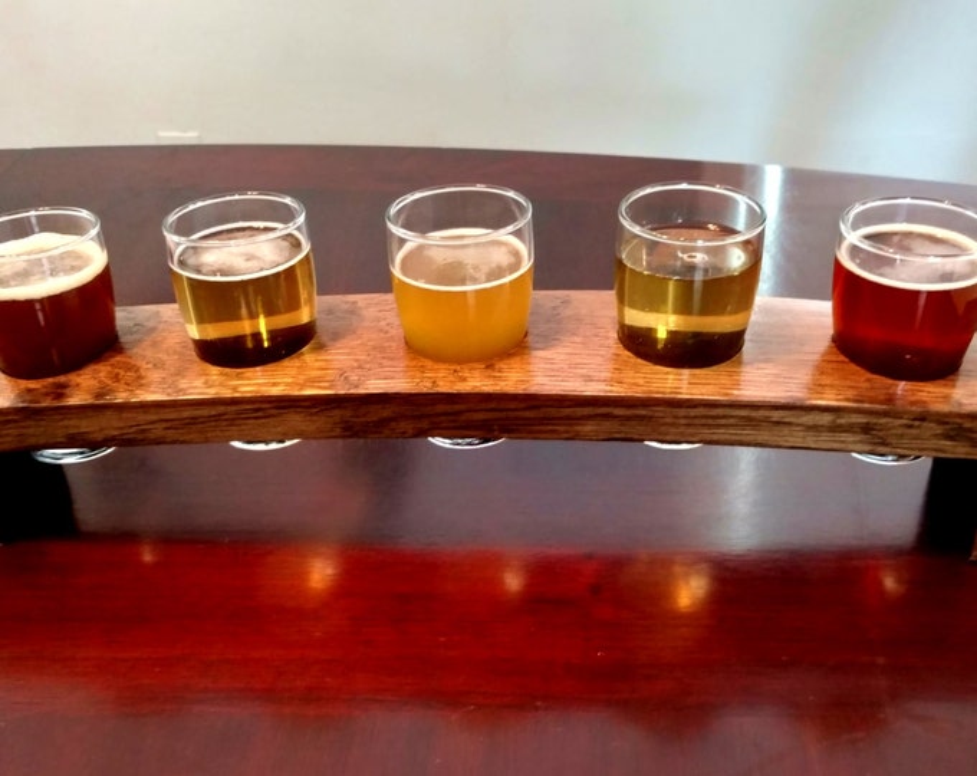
In the real world, the longest dimension of the beer foam head seen at <461, 260> is about 5.0 cm.
The overall length of the drinking glass seen at <686, 273> works out to 9.9 cm.
Measured along its longest side, the glass rim seen at <466, 237> is about 5.7 cm.
